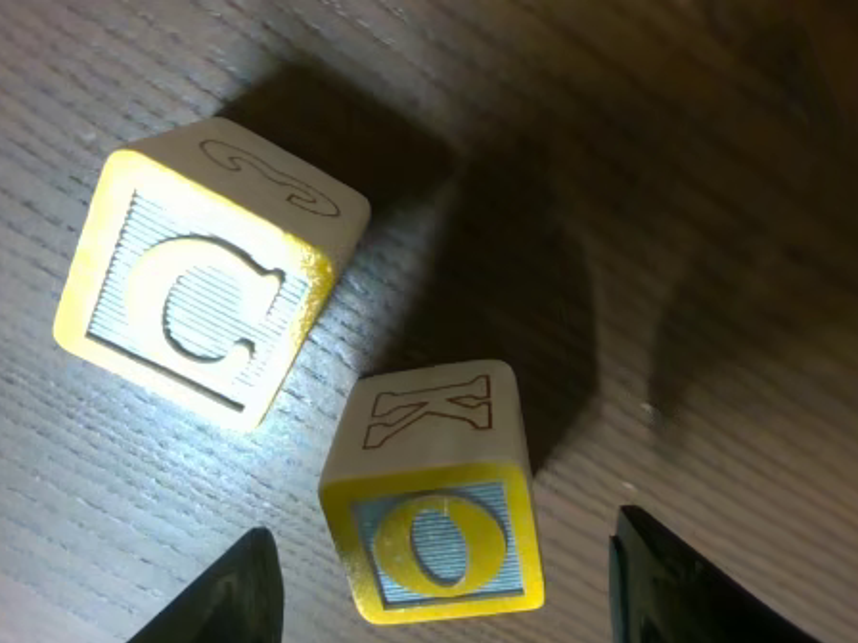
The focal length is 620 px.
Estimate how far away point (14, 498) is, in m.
0.13
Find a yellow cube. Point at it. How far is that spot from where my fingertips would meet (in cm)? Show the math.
Where the fingertips would meet: at (427, 569), depth: about 9.5 cm
Yellow cube: at (225, 228), depth: about 7.4 cm
Ahead = object depth - fingertip depth = 7.4 - 9.5 = -2.1 cm
Right of the fingertips: about -2.4 cm
Down from the fingertips: about -4.8 cm
Distance = sqrt(ahead^2 + right^2 + down^2) = sqrt((-2.1)^2 + (-2.4)^2 + (-4.8)^2) = 5.8 cm
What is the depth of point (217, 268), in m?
0.08
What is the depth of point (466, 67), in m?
0.09
